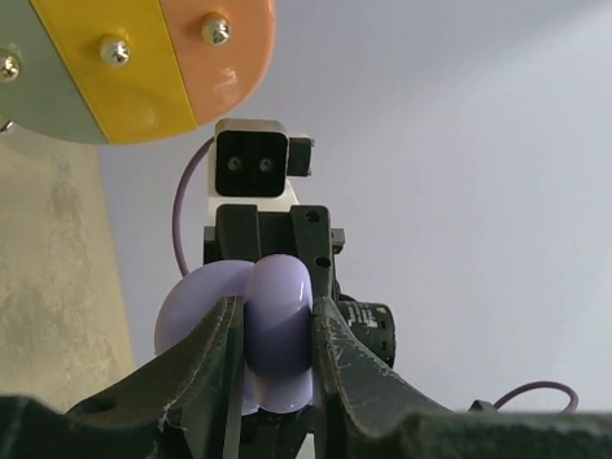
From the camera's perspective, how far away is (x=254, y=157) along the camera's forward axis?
291 mm

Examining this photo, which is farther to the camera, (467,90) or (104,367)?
(467,90)

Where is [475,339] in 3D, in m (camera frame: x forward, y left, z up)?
(0.834, -0.279, -0.181)

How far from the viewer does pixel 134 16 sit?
1.129 feet

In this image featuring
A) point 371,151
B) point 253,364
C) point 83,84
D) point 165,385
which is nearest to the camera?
point 165,385

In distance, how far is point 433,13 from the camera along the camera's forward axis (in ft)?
2.659

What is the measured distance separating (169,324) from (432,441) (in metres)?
0.131

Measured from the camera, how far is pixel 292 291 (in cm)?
14.3

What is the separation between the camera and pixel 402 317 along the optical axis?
82.4 centimetres

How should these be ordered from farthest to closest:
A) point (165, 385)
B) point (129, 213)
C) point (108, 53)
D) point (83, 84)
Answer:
point (129, 213) > point (83, 84) > point (108, 53) > point (165, 385)

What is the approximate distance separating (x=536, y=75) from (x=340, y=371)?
880 millimetres

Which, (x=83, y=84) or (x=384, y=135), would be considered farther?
(x=384, y=135)

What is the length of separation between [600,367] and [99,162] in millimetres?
884

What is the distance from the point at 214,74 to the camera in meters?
0.404

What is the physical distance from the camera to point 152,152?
0.750m

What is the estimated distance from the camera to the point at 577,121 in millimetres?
845

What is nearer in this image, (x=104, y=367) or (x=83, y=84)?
(x=83, y=84)

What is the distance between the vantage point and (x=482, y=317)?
83.5cm

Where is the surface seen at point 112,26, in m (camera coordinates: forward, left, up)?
(0.347, 0.135, 0.141)

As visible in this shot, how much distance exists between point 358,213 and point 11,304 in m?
0.513

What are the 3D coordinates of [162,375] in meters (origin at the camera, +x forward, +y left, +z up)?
(0.087, 0.025, -0.025)

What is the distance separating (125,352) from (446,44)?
0.682 meters

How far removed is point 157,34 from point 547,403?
33.03 inches
